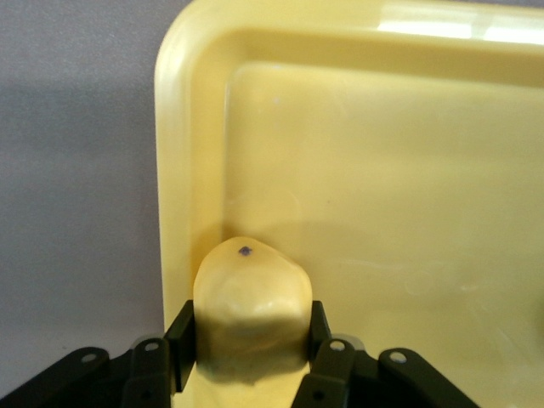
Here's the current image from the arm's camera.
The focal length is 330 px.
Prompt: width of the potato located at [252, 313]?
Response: 1.9 inches

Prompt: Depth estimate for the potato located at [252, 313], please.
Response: 5.1 inches

